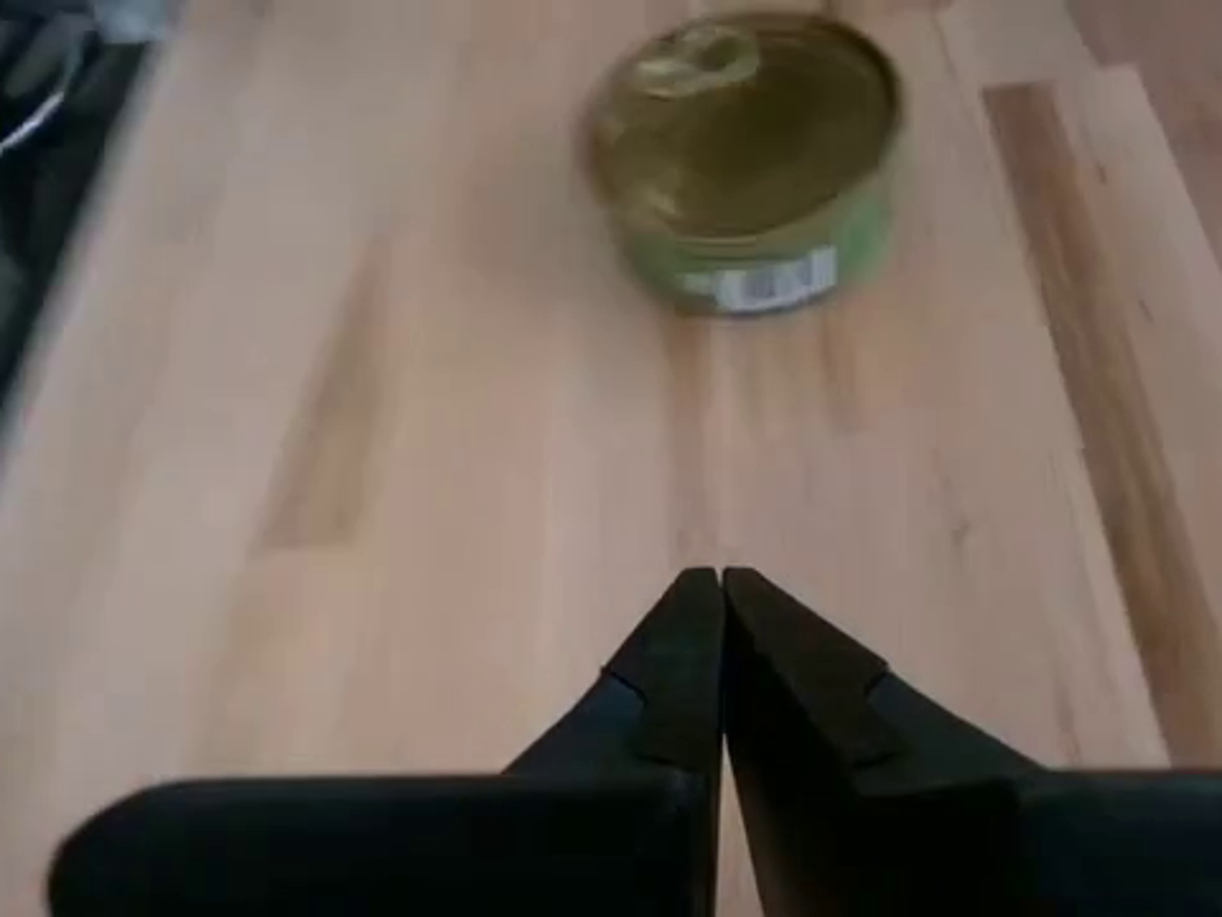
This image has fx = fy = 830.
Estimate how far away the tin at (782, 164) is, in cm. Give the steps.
True size ≈ 8.0 cm
Edges: (586, 164), (889, 164)
Size in the image = 889 − 586 = 303 px
Depth = focal length × true size / size in the image = 830 × 8.0 / 303 = 21.9 cm
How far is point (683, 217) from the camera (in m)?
0.21
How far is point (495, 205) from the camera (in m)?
0.27
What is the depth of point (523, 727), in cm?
19.4
